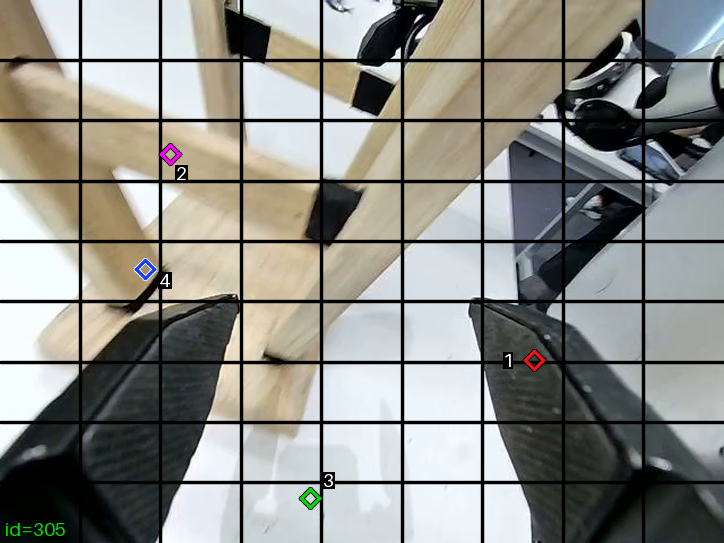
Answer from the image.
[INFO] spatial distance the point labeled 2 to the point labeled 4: 11.4 cm
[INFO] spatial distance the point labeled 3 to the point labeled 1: 17.3 cm
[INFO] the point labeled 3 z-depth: 19.2 cm
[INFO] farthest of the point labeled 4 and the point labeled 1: the point labeled 4
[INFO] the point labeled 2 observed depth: 11.4 cm
